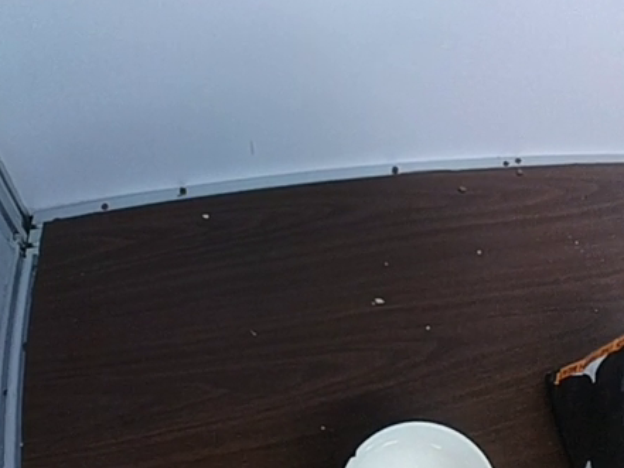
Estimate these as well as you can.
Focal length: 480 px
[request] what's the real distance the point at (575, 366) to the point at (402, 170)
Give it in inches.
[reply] ~13.1 in
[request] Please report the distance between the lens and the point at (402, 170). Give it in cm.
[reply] I'd say 60.9 cm.
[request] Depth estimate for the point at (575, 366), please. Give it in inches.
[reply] I'd say 14.6 in.
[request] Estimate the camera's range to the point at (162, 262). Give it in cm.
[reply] It's roughly 48.6 cm from the lens.
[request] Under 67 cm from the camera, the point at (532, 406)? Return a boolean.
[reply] True
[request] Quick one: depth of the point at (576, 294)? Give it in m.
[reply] The point at (576, 294) sits about 0.480 m away.
